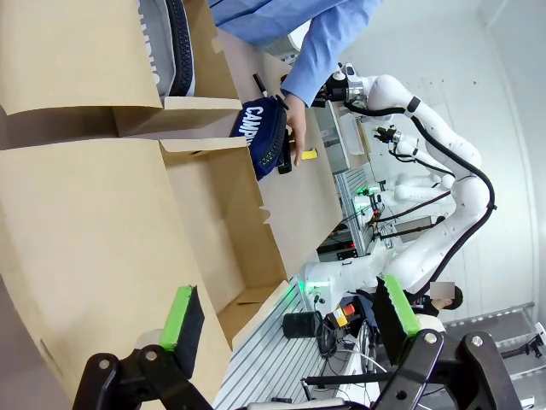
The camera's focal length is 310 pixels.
At what distance from the camera does point (313, 347) appear? Answer in a sentence.
Answer:
Point (313, 347) is at a depth of 1031 mm.
hey which is further back, point (517, 46) or point (51, 223)
Answer in a sentence.
Answer:
Between point (51, 223) and point (517, 46), the one that lies farther from the camera is point (517, 46).
Length of the straight line joining point (154, 300) and point (313, 347)? Answer in a sentence.
Answer:
The distance from point (154, 300) to point (313, 347) is 940 mm.
